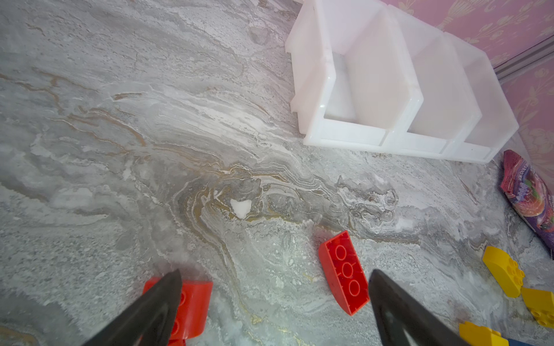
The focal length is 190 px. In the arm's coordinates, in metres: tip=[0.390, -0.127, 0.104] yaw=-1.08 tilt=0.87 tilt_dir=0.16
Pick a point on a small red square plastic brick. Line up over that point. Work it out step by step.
Small red square plastic brick: at (345, 275)
Spot straight below the gripper: (235, 264)
Offset right in the image ≈ 0.103 m
Offset up in the image ≈ -0.011 m
Image right, in the arm's axes = (cos(yaw), sin(yaw)) = (cos(-1.08), sin(-1.08)) = (0.471, -0.882)
Image up, in the arm's axes = (-sin(yaw), cos(yaw)) = (0.882, 0.471)
Move = offset right * image right + offset up * image up = 0.103 * (0.471, -0.882) + (-0.011) * (0.882, 0.471) = (0.039, -0.096) m
New position = tip + move = (0.390, -0.127) + (0.039, -0.096) = (0.429, -0.223) m
Distance to move = sqrt(0.039^2 + (-0.096)^2) = 0.104 m
Lined up already (within 0.02 m)? 0.104 >= 0.02, so no
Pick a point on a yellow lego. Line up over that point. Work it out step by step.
Yellow lego: at (503, 265)
Spot straight below the gripper: (235, 264)
Offset right in the image ≈ 0.396 m
Offset up in the image ≈ -0.013 m
Image right, in the arm's axes = (cos(yaw), sin(yaw)) = (cos(-1.08), sin(-1.08)) = (0.471, -0.882)
Image up, in the arm's axes = (-sin(yaw), cos(yaw)) = (0.882, 0.471)
Move = offset right * image right + offset up * image up = 0.396 * (0.471, -0.882) + (-0.013) * (0.882, 0.471) = (0.175, -0.355) m
New position = tip + move = (0.390, -0.127) + (0.175, -0.355) = (0.565, -0.482) m
Distance to move = sqrt(0.175^2 + (-0.355)^2) = 0.396 m
Lined up already (within 0.02 m)? 0.396 >= 0.02, so no
